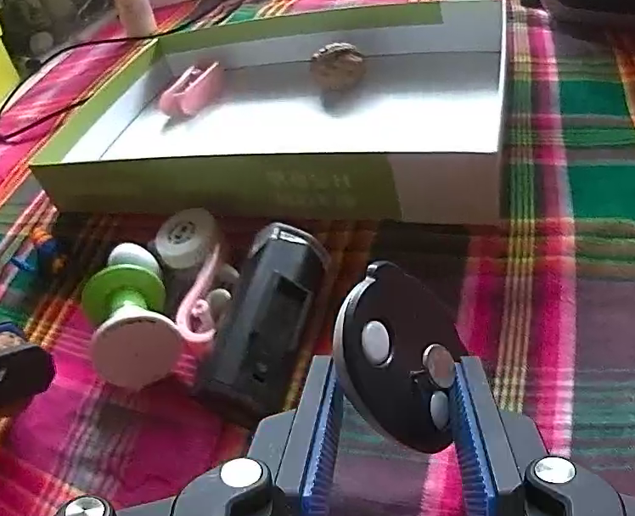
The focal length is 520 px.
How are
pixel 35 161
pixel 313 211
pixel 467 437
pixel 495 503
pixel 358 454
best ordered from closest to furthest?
pixel 495 503, pixel 467 437, pixel 358 454, pixel 313 211, pixel 35 161

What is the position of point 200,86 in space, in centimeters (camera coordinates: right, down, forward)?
(-7.6, -10.6, 31.1)

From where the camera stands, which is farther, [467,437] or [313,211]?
[313,211]

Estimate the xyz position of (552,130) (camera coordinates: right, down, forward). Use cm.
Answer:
(10.9, -6.0, 22.2)

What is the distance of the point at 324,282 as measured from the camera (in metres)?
0.20

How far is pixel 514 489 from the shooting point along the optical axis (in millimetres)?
71

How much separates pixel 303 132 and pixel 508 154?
0.11 metres

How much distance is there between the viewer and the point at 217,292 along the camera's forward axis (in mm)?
188

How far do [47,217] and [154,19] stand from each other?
11.40 inches

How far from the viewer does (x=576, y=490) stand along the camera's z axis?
0.07 m

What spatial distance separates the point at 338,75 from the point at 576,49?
0.14 m

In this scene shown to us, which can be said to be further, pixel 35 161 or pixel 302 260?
pixel 35 161

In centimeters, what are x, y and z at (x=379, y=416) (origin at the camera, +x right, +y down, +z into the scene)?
(1.2, 3.3, 10.4)

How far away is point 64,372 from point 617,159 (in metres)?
0.25

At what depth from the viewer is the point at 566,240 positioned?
17.7 centimetres

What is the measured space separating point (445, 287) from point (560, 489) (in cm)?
11.2

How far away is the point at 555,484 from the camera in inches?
2.79

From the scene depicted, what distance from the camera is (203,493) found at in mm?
77

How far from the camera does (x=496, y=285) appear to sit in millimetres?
173

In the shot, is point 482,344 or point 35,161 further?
point 35,161

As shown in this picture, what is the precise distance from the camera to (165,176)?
224mm

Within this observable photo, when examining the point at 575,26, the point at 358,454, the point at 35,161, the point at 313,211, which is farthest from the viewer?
the point at 575,26

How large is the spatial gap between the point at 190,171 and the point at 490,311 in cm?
13.4
